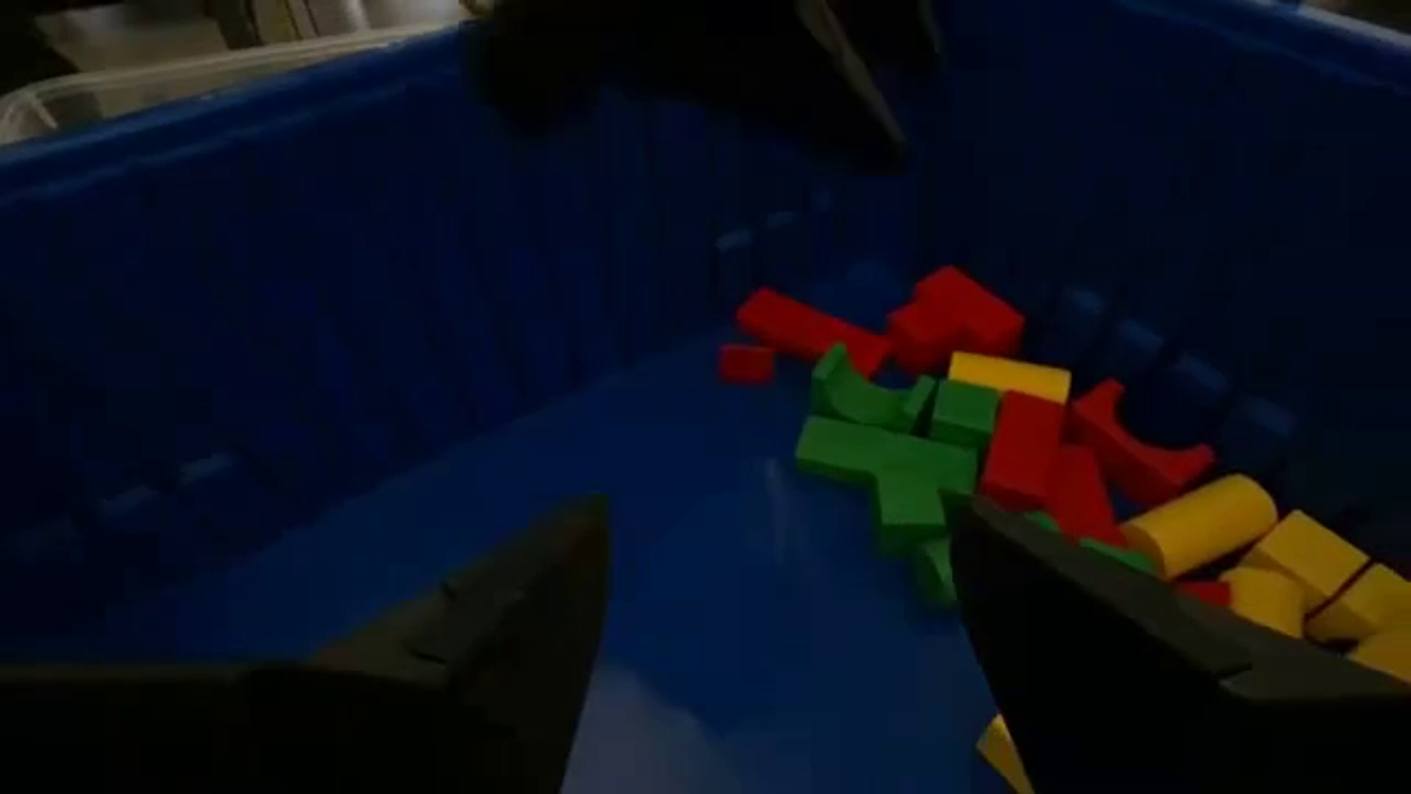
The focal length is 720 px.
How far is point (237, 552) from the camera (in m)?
0.350
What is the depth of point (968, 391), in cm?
37.0
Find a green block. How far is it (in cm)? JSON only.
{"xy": [966, 404], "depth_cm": 36.5}
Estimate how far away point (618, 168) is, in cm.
33.6
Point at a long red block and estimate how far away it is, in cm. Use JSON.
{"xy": [781, 320], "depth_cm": 42.9}
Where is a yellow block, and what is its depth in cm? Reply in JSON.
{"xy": [1218, 519], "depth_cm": 31.3}
